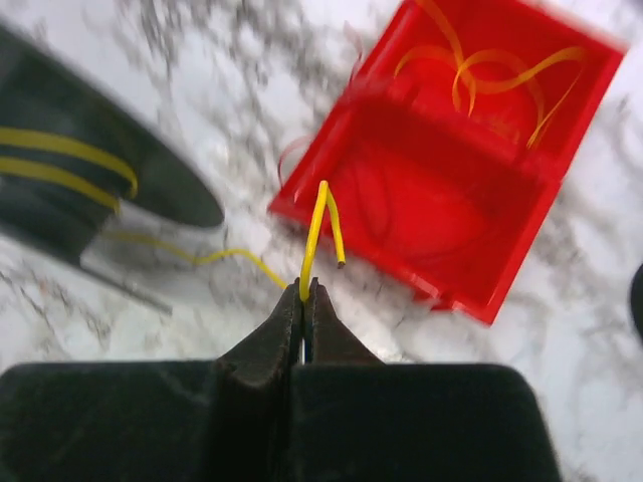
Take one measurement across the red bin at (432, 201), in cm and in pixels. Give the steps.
Actual span ≈ 18.0 cm
Opposite edges: (338, 98), (552, 205)
Span in the image = √((552 − 338)² + (205 − 98)²) = 239 px
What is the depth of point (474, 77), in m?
0.37
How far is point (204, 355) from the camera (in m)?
0.32
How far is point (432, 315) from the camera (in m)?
0.33
